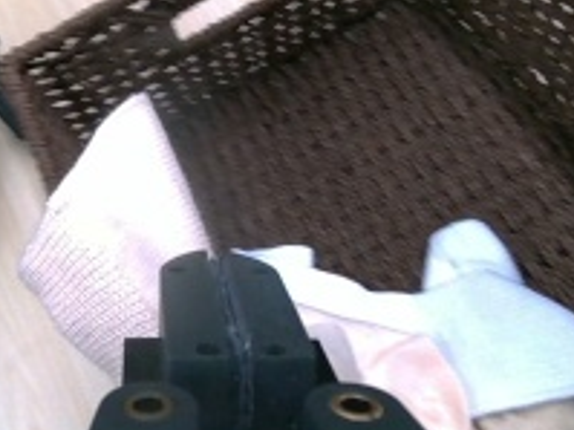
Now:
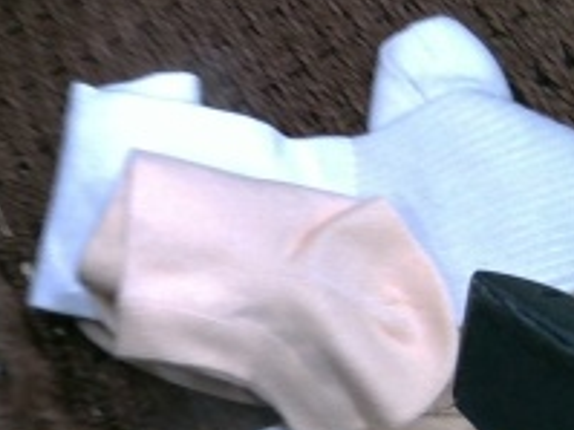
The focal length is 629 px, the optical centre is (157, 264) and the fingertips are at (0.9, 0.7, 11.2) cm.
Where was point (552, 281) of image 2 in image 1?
[532, 393]
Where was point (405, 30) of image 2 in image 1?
[448, 226]
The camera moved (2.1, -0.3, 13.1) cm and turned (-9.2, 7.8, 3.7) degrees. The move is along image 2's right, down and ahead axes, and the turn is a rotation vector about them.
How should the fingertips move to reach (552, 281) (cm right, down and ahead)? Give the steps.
Same point in image 1: (532, 393)
Lens distortion: small
Without the rotation = (532, 393) rotated by (9.2, -7.8, -3.7) degrees = (423, 265)
Shift in x = 423 - 552 = -129 px
Pixels from centre = 423 - 157 = 266 px
Depth = (focal length · move right - pixels from centre · move ahead) / shift = (629 · 2.1 - 266 · 13.1) / (-129) = (1320.9 - 3484.6) / (-129) = -2163.7 / (-129) = 16.8 cm
Right of the camera = (x - centre x) · depth / focal length = (552 - 157) · 16.8 / 629 = 10.6 cm
Down from the camera = (y - centre y) · depth / focal length = (281 - 264) · 16.8 / 629 = 0.5 cm
From the fingertips = (right, down, depth) - fingertips = (10.6, 0.5, 16.8) - (0.9, 0.7, 11.2) = (9.7, -0.2, 5.6) cm
Between the fingers? no
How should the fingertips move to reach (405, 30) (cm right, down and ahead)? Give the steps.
Same point in image 1: (448, 226)
Lens distortion: small
Without the rotation = (448, 226) rotated by (9.2, -7.8, -3.7) degrees = (349, 112)
Shift in y = 112 - 30 = 82 px
Pixels from centre = 112 - 264 = -152 px
Depth = (focal length · move down - pixels from centre · move ahead) / shift = (629 · (-0.3) - (-152) · 13.1) / 82 = (-188.7 - (-1991.2)) / 82 = 1802.5 / 82 = 22.0 cm
Right of the camera = (x - centre x) · depth / focal length = (405 - 157) · 22.0 / 629 = 8.7 cm
Down from the camera = (y - centre y) · depth / focal length = (30 - 264) · 22.0 / 629 = -8.2 cm
From the fingertips = (right, down, depth) - fingertips = (8.7, -8.2, 22.0) - (0.9, 0.7, 11.2) = (7.8, -8.9, 10.8) cm
Between the fingers? no
